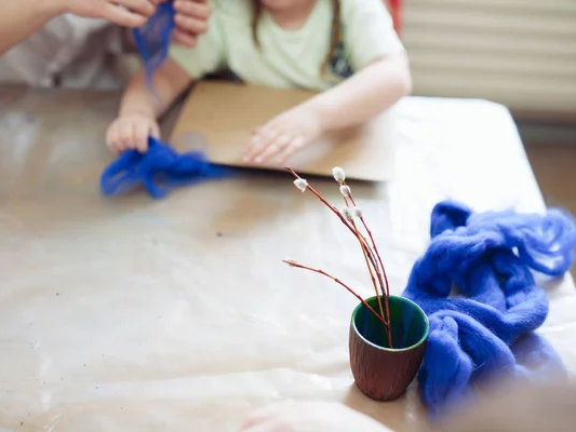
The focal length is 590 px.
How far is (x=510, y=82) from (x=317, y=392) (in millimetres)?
1031

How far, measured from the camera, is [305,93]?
0.96 metres

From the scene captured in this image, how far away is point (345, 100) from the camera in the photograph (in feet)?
2.76

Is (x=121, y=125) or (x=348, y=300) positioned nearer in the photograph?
(x=348, y=300)

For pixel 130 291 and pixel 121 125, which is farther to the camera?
pixel 121 125

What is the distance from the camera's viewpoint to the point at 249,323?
632 mm

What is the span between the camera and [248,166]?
2.72 feet

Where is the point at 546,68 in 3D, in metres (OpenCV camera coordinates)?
(0.58, -0.33, 1.32)

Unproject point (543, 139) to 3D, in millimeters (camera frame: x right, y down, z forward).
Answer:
(665, -199, 1530)

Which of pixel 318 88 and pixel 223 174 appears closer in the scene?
pixel 223 174

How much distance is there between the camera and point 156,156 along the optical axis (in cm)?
81

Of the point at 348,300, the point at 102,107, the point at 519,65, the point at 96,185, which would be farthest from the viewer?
the point at 519,65

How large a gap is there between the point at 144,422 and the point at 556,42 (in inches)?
46.7

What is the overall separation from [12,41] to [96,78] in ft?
0.74

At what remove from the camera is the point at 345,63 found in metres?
0.97

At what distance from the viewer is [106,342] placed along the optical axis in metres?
0.61

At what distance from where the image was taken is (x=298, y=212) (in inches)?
30.5

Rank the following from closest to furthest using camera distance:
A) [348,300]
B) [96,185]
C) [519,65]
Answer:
[348,300], [96,185], [519,65]

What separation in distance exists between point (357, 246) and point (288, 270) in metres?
0.09

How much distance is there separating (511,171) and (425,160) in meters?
0.12

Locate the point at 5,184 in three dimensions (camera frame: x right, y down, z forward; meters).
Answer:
(-0.38, -0.04, 0.81)

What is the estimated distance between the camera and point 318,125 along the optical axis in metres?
0.83

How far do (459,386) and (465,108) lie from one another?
0.56 meters
